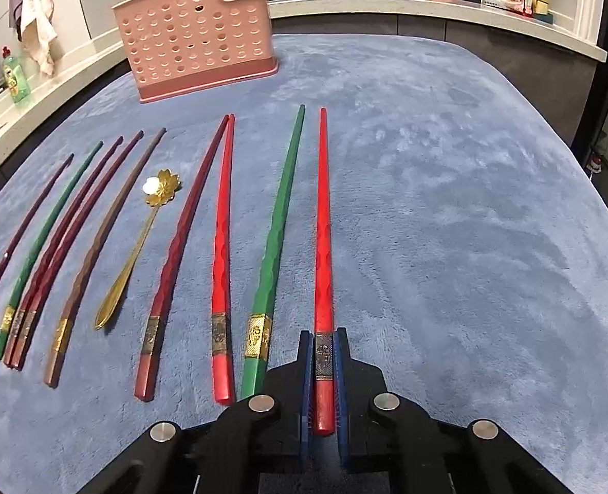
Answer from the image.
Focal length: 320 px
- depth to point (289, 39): 468 mm
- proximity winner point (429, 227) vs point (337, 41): Point (429, 227)
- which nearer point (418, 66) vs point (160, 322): Point (160, 322)
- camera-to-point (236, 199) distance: 191 mm
